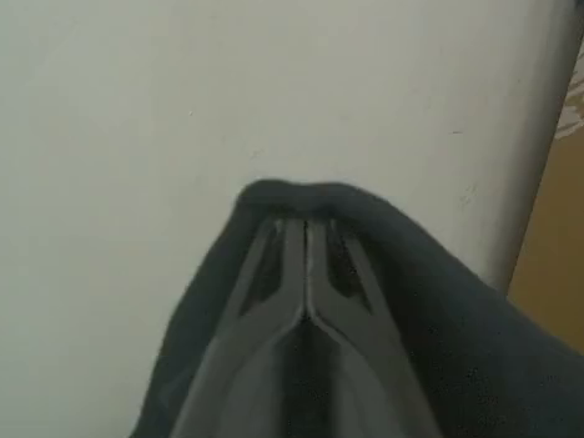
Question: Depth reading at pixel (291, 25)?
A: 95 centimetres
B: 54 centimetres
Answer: B

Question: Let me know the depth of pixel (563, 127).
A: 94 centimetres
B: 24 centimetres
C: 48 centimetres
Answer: A

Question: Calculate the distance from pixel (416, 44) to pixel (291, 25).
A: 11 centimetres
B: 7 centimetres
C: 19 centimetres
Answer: C

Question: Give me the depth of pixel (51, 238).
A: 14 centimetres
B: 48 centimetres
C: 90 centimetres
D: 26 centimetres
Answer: B

